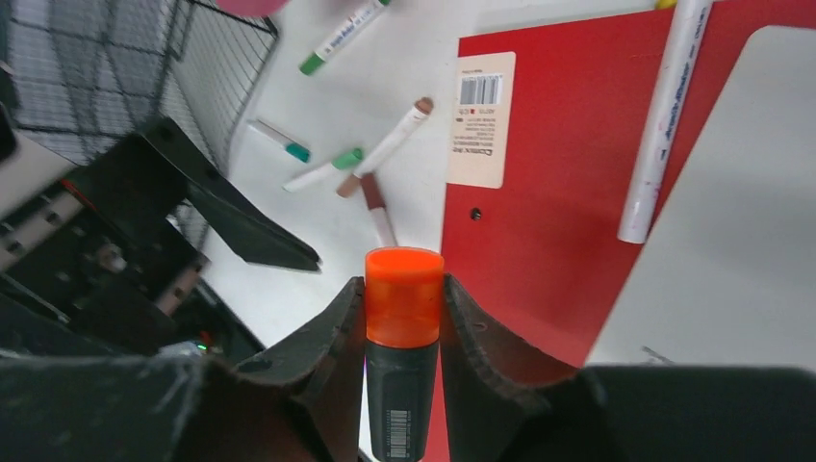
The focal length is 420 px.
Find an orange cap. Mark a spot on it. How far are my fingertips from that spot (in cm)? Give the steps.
Where the fingertips would meet: at (405, 284), depth ≈ 14.9 cm
Orange cap: at (403, 269), depth ≈ 13.1 cm
Forward = object depth − fingertip depth = 13.1 − 14.9 = -1.8 cm
Right of the fingertips ≈ 0.0 cm
Down from the fingertips ≈ -0.7 cm
Total distance = √(forward² + right² + down²) = √((-1.8)² + 0.0² + (-0.7)²) = 1.9 cm
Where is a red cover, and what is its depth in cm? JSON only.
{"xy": [539, 260], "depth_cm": 24.2}
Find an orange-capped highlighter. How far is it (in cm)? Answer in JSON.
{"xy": [403, 295], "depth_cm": 13.4}
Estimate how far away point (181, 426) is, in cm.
3.1
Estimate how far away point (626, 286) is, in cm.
21.2
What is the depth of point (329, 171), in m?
0.39
